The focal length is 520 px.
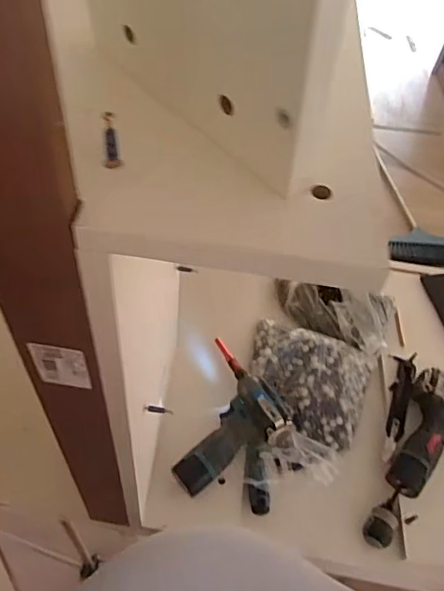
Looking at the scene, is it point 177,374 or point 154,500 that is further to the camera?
point 177,374

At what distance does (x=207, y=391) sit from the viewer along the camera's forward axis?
88.8 centimetres

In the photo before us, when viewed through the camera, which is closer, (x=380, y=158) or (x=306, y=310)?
(x=306, y=310)

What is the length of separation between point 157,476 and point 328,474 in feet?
0.842

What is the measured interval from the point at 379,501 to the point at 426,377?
0.214 metres

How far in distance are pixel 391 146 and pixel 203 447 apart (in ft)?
7.108

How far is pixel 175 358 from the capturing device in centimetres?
92.7

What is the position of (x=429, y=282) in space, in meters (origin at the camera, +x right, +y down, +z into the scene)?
(0.419, -0.030, 1.089)

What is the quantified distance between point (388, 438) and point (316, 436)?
0.392 ft

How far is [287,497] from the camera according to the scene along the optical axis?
813 mm

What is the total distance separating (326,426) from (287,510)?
0.146 metres

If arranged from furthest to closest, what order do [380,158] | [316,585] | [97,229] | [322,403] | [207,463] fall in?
1. [380,158]
2. [322,403]
3. [207,463]
4. [316,585]
5. [97,229]

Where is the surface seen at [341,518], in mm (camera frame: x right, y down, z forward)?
(174, 328, 816)

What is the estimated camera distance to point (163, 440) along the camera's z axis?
0.846 metres

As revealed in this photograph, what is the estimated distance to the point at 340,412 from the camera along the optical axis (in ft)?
2.899

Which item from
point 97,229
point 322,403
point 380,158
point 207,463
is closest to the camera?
point 97,229

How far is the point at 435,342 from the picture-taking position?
1043mm

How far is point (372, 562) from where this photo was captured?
2.617 feet

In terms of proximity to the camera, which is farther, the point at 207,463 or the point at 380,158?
the point at 380,158

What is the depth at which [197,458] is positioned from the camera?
79.4 cm

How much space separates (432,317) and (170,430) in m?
0.572

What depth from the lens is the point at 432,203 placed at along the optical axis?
88.25 inches

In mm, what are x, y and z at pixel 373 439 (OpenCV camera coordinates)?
(244, 231, 887)
